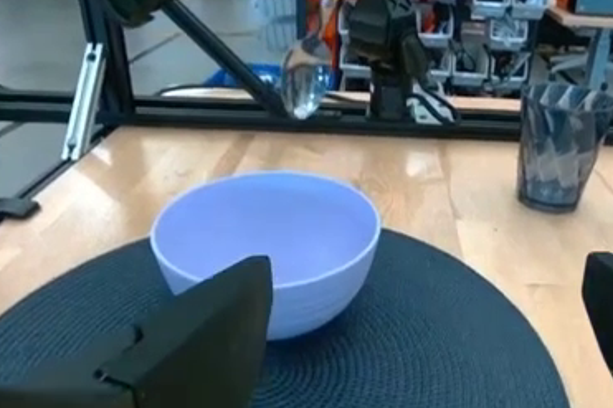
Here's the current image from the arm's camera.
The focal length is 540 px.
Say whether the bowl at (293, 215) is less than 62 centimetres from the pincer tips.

Yes.

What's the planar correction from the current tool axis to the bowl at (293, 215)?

7.4 centimetres to the left and 11.6 centimetres down.

